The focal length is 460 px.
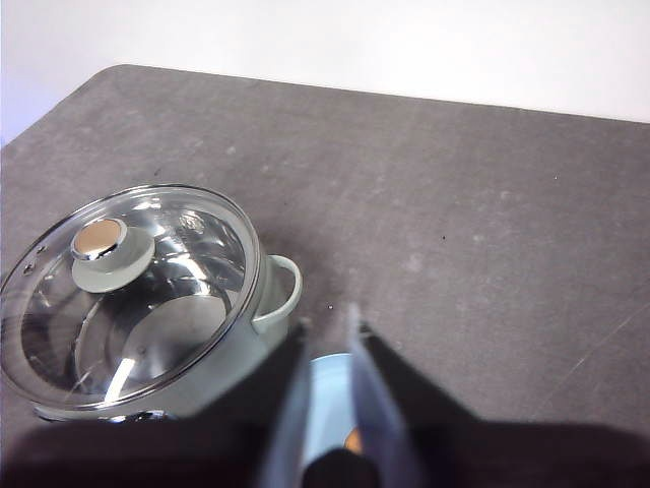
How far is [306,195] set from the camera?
0.649 metres

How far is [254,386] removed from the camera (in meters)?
0.089

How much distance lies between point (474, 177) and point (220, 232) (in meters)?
0.356

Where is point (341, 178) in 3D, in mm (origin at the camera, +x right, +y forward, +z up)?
(13, 664, 93)

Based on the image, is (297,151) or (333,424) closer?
(333,424)

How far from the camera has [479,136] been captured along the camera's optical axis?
68.4 centimetres

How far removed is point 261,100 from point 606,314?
632mm

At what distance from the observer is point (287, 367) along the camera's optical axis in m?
0.097

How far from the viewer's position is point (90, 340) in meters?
0.483

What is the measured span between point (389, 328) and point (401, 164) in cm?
27.0

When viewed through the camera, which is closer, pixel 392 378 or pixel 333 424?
pixel 392 378

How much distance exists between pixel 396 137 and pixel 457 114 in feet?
0.354

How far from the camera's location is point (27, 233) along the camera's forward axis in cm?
66.7

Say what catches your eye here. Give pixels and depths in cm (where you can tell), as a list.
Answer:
- plate (329,391): 45.6 cm
- lid (132,295)

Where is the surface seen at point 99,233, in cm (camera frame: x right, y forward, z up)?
(-18.9, 37.1, 0.7)

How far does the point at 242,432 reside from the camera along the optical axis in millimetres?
59

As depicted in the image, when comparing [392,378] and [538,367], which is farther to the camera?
[538,367]

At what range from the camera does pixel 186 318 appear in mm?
518
